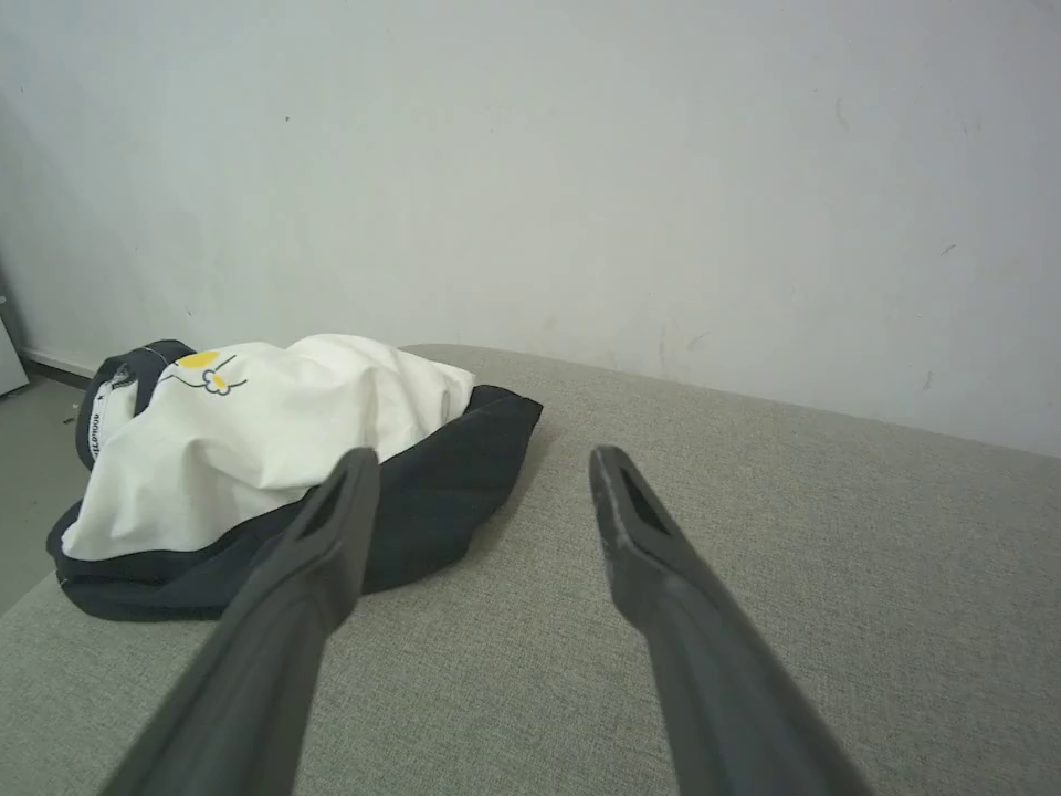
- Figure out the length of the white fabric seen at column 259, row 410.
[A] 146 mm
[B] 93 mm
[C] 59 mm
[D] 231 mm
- D
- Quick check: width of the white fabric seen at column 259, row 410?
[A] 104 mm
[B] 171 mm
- A
